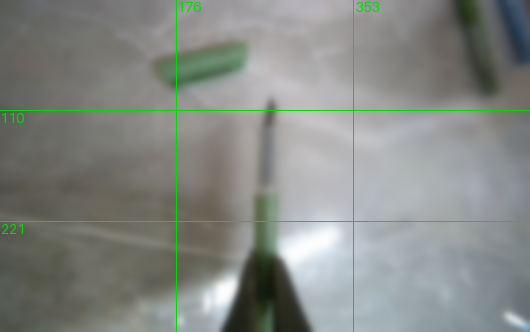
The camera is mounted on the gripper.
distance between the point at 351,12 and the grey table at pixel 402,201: 16.0 centimeters
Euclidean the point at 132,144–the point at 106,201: 3.4 centimeters
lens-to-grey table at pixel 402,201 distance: 16.7 centimeters
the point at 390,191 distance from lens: 16.4 centimeters
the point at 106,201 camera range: 10.8 centimeters
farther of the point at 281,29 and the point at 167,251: the point at 281,29
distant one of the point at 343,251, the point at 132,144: the point at 343,251
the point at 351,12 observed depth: 15.9 centimeters
